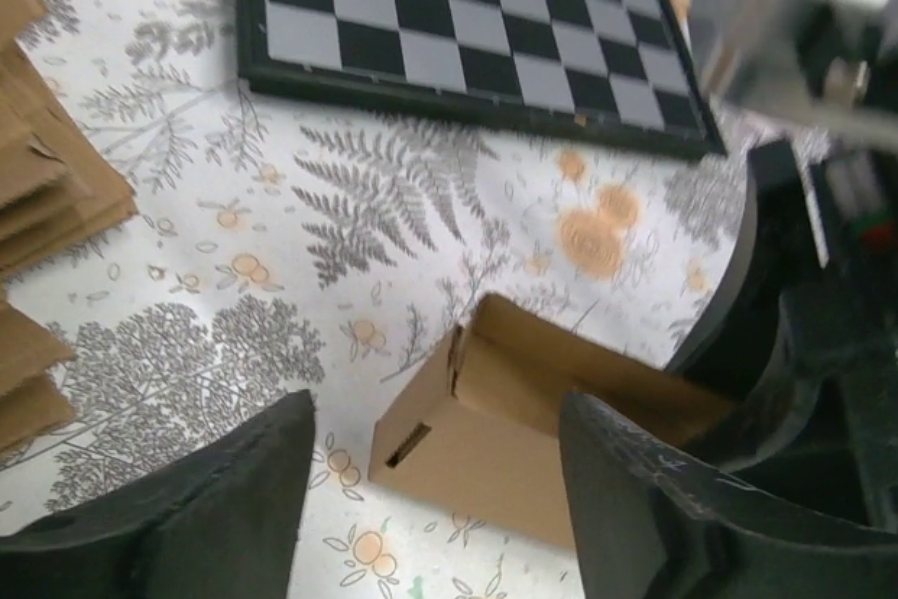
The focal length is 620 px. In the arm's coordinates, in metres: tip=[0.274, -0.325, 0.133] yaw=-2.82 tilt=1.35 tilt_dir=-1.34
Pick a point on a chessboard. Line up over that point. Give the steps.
Chessboard: at (527, 54)
Going straight down, the gripper lands at: (325, 501)
Error right in the image ≈ 0.094 m
Error up in the image ≈ 0.269 m
Image right, in the arm's axes = (cos(yaw), sin(yaw)) = (cos(-2.82), sin(-2.82)) = (-0.949, -0.316)
Image up, in the arm's axes = (-sin(yaw), cos(yaw)) = (0.316, -0.949)
Move = error right * image right + error up * image up = 0.094 * (-0.949, -0.316) + 0.269 * (0.316, -0.949) = (-0.004, -0.285) m
Goal = tip + move = (0.274, -0.325) + (-0.004, -0.285) = (0.270, -0.610) m
Length of the move = sqrt((-0.004)^2 + (-0.285)^2) = 0.285 m
Lined up before the move (within 0.02 m)? 0.285 >= 0.02, so no
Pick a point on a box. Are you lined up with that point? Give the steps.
Box: at (467, 430)
Going straight down, the gripper lands at: (325, 501)
Error right in the image ≈ 0.026 m
Error up in the image ≈ 0.009 m
Image right, in the arm's axes = (cos(yaw), sin(yaw)) = (cos(-2.82), sin(-2.82)) = (-0.949, -0.316)
Image up, in the arm's axes = (-sin(yaw), cos(yaw)) = (0.316, -0.949)
Move = error right * image right + error up * image up = 0.026 * (-0.949, -0.316) + 0.009 * (0.316, -0.949) = (-0.022, -0.017) m
Goal = tip + move = (0.274, -0.325) + (-0.022, -0.017) = (0.252, -0.342) m
Length of the move = sqrt((-0.022)^2 + (-0.017)^2) = 0.028 m
Lined up (within 0.02 m)? 0.028 >= 0.02, so no
